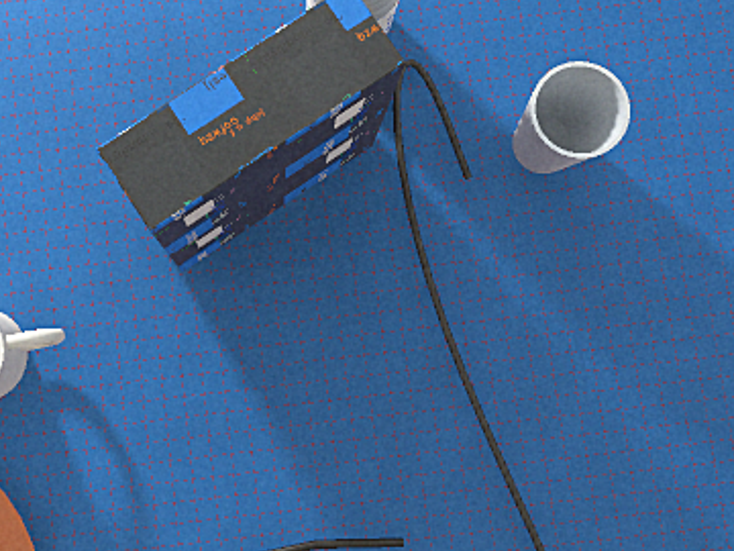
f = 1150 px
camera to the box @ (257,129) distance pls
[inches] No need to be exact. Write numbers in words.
twenty-five inches
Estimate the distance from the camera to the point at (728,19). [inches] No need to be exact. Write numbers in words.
thirty-six inches
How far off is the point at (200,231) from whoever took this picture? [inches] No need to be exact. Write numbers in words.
twenty-nine inches
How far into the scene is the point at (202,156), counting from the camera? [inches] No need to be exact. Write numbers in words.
twenty-five inches
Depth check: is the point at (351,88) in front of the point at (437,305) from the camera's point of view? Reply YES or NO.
YES
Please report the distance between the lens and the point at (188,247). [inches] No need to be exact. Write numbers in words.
thirty inches
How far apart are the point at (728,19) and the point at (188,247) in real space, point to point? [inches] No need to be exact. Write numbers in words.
eighteen inches
